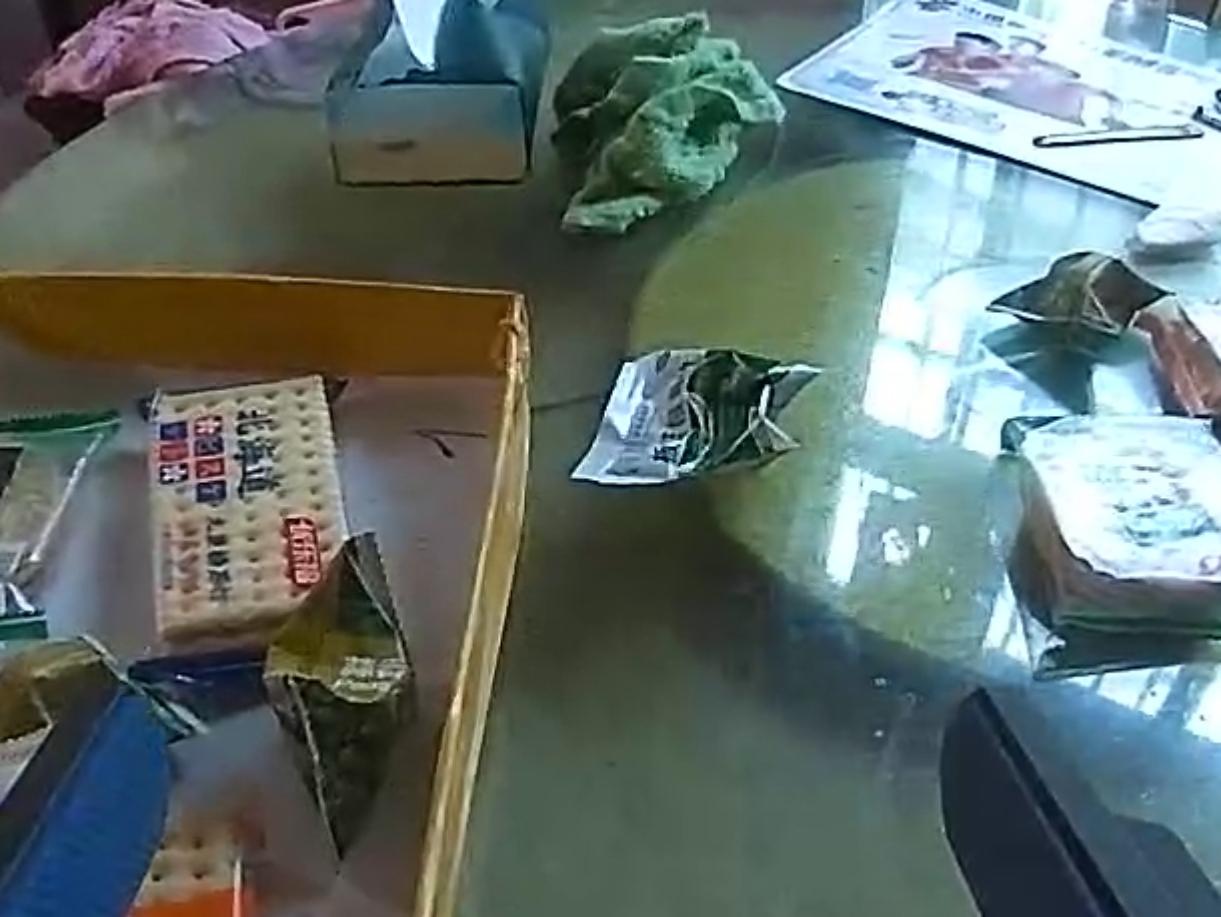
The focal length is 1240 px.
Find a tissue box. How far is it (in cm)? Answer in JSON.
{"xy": [407, 119], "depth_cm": 50.9}
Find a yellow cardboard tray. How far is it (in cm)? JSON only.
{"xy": [263, 327], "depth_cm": 39.5}
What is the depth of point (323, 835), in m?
0.268
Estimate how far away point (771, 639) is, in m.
0.357
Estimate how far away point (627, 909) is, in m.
0.287
